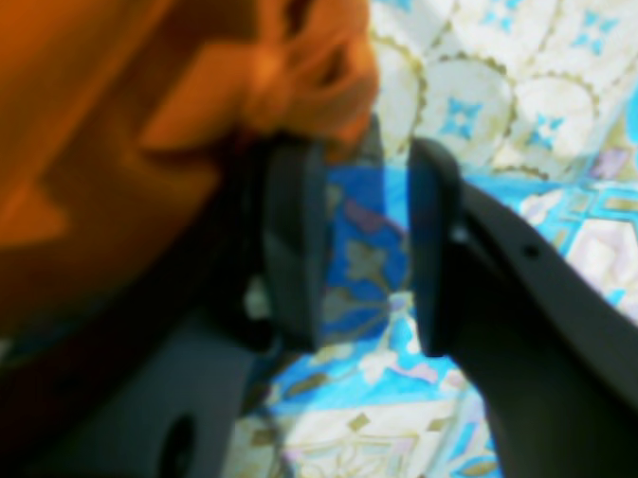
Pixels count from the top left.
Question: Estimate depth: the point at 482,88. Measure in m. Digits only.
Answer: 0.127

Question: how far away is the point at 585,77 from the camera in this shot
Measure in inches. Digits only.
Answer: 5.2

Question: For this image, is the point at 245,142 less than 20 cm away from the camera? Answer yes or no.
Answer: Yes

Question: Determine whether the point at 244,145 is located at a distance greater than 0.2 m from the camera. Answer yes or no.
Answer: No

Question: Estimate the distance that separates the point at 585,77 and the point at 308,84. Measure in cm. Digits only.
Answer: 7.9

